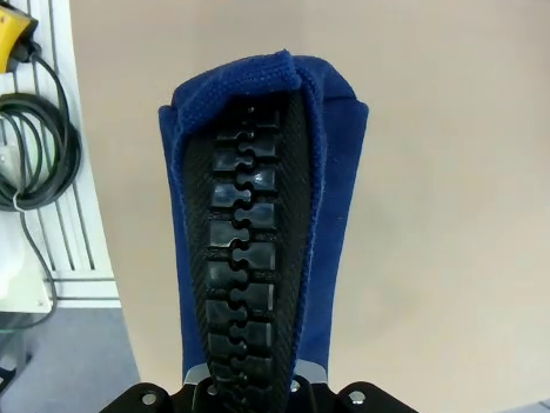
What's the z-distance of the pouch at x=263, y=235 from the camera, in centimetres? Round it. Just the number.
8
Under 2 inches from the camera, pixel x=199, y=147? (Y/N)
N
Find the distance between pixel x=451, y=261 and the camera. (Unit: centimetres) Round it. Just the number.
38
